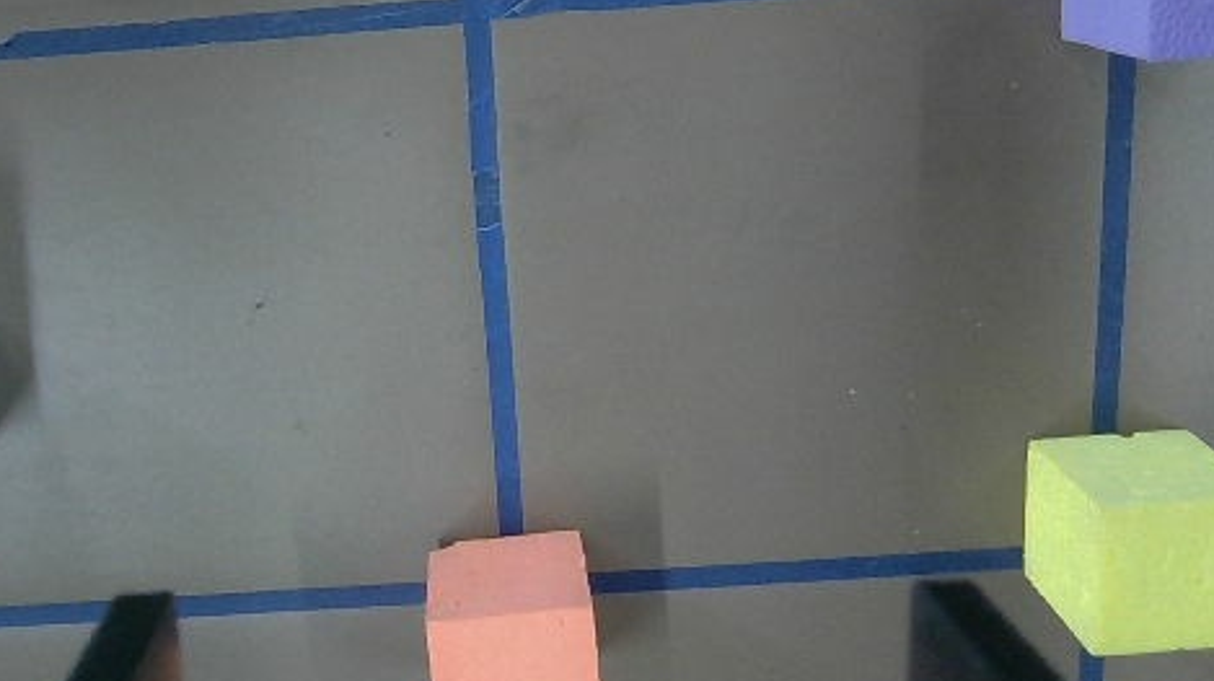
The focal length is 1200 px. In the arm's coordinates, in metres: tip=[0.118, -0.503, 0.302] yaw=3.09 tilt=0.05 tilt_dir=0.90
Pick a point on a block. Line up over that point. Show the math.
Block: at (508, 602)
Going straight down, the gripper lands at: (505, 210)
Offset right in the image ≈ -0.003 m
Offset up in the image ≈ -0.139 m
Image right, in the arm's axes = (cos(yaw), sin(yaw)) = (cos(3.09), sin(3.09)) = (-0.999, 0.052)
Image up, in the arm's axes = (-sin(yaw), cos(yaw)) = (-0.052, -0.999)
Move = offset right × image right + offset up × image up = -0.003 × (-0.999, 0.052) + (-0.139) × (-0.052, -0.999) = (0.010, 0.139) m
Target = tip + move = (0.118, -0.503) + (0.010, 0.139) = (0.128, -0.364) m
Length of the move = √(0.010² + 0.139²) = 0.139 m
Already lined up (within 0.02 m)? 0.139 ≥ 0.02, so no
